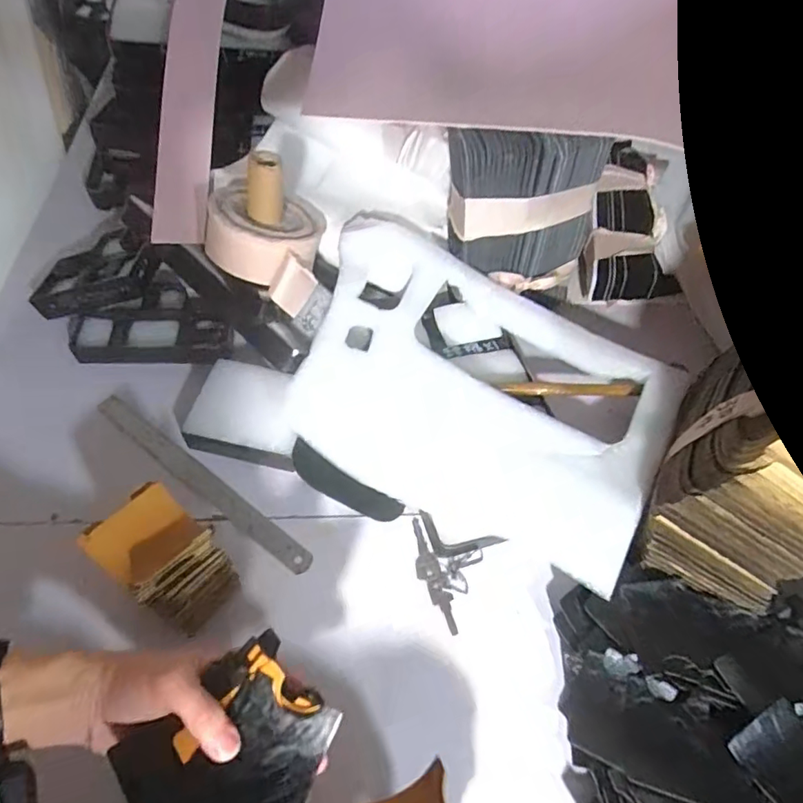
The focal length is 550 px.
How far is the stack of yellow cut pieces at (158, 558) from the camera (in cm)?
49.8
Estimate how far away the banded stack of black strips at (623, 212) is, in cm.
84.2
